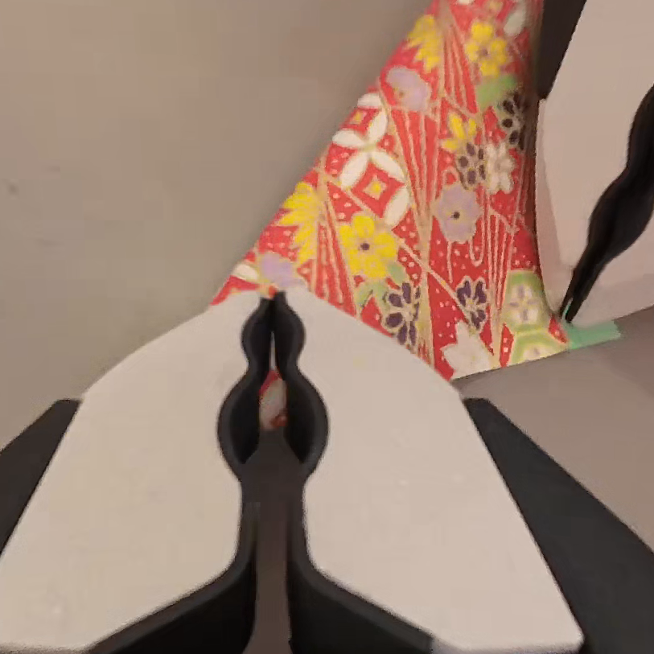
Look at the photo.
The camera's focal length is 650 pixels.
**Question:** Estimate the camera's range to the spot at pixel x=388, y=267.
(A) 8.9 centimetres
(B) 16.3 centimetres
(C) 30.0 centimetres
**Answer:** (B) 16.3 centimetres

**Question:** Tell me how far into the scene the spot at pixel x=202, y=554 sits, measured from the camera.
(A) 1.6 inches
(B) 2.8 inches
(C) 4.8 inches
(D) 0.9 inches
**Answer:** (B) 2.8 inches

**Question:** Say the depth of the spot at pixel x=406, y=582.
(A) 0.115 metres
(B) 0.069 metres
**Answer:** (B) 0.069 metres

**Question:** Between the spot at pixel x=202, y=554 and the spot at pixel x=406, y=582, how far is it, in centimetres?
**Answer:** 2.3 centimetres

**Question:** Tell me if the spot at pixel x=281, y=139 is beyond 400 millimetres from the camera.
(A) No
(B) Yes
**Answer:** (A) No

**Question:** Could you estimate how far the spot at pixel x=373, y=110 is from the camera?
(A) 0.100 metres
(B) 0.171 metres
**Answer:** (B) 0.171 metres

